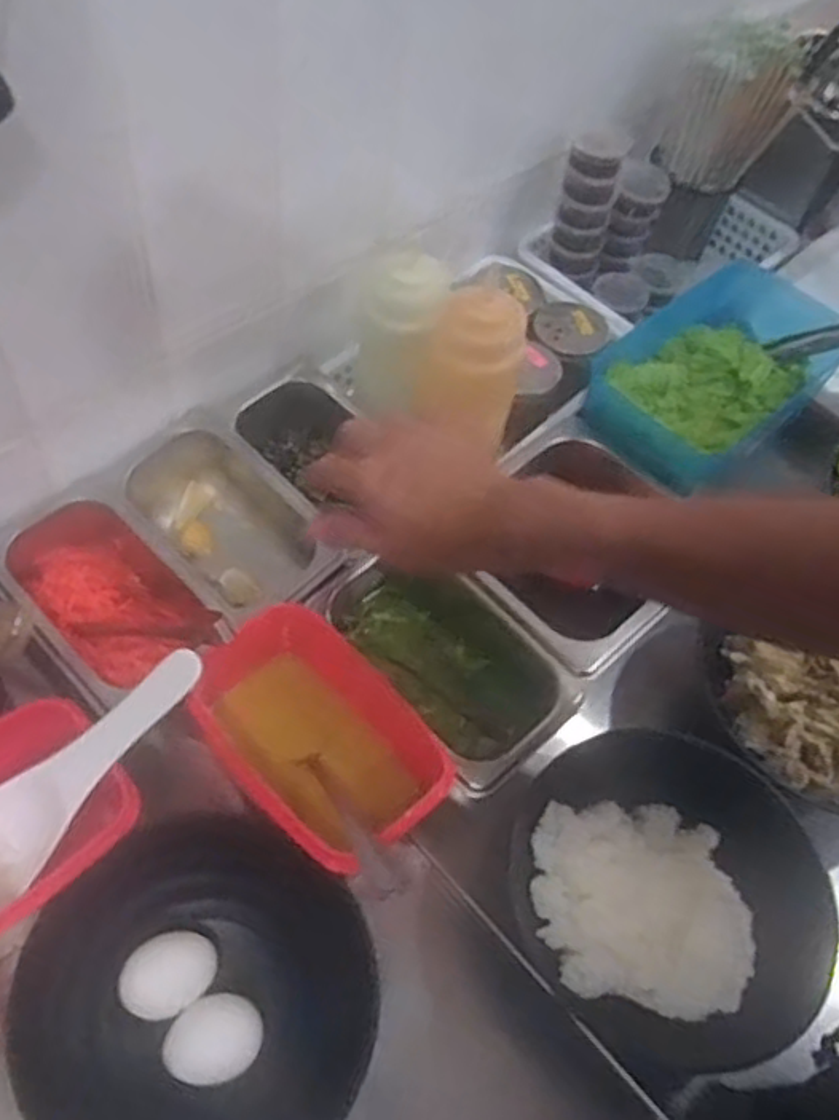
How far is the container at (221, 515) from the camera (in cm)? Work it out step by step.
Edge pixels: (164, 440), (301, 600)
True size ~ 15.6 cm
Apparent size = sqrt((301 - 164)**2 + (600 - 440)**2) = 211 px
Focal length ~ 900 px
Depth = focal length * true size / apparent size = 900 * 15.6 / 211 = 66.5 cm
